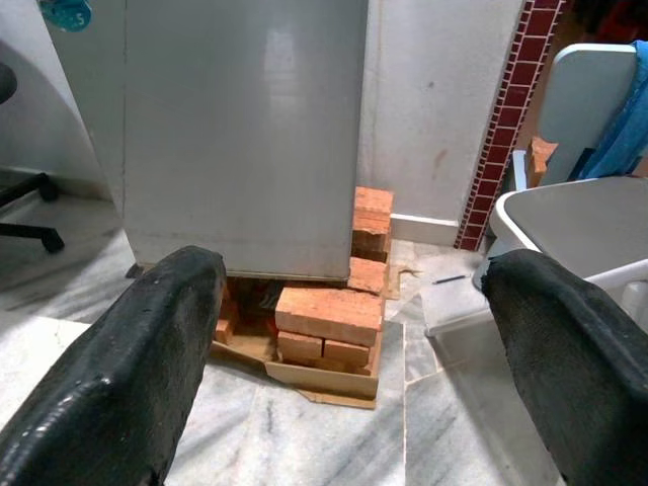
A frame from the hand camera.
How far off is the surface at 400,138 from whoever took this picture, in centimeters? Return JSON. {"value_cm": 104.7}
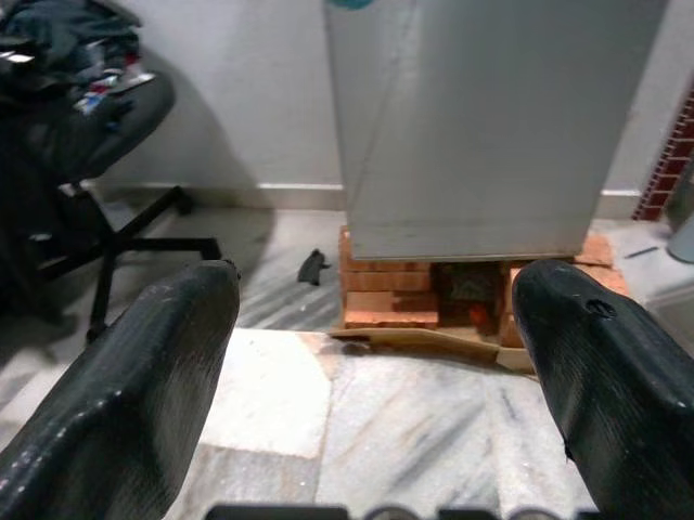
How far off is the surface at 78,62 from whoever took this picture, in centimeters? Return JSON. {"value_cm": 93.0}
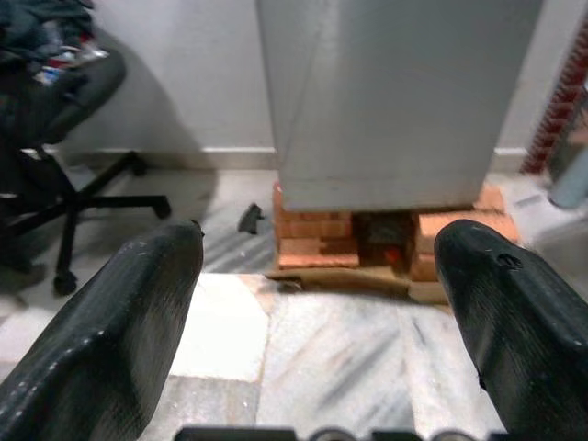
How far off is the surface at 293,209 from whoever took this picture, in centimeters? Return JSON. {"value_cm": 85.3}
